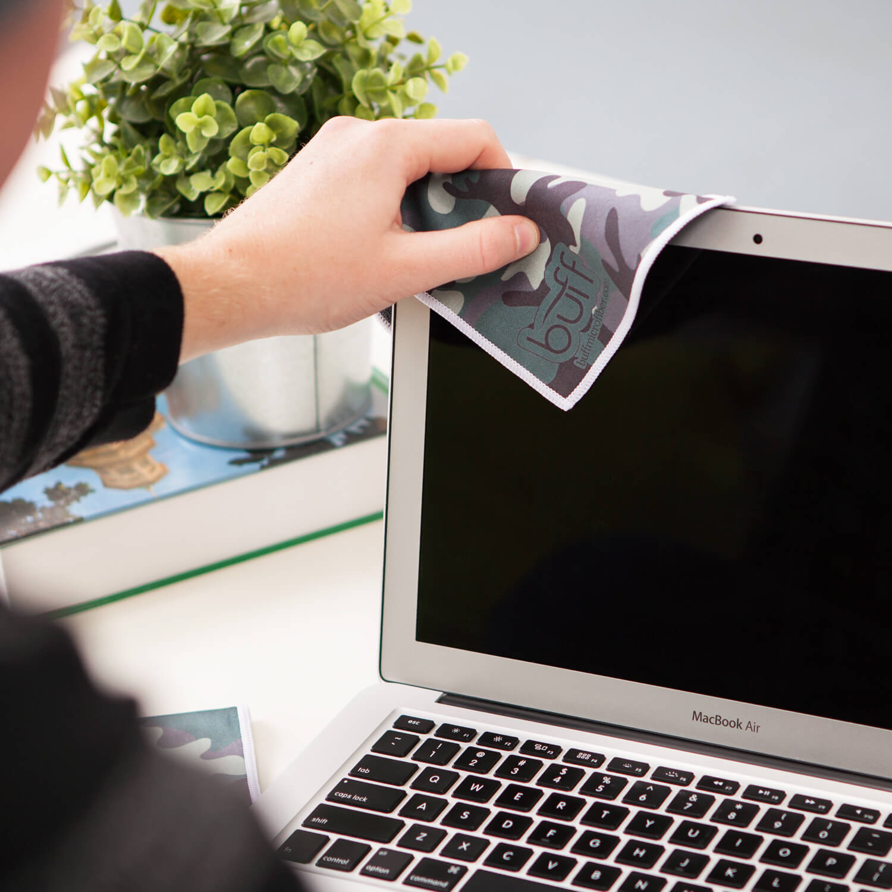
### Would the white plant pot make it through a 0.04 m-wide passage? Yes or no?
no

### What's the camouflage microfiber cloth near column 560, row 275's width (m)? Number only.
0.133

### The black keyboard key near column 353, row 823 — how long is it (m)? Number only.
0.037

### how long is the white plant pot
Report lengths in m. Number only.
0.157

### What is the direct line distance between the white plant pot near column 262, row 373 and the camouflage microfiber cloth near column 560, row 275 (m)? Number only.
0.229

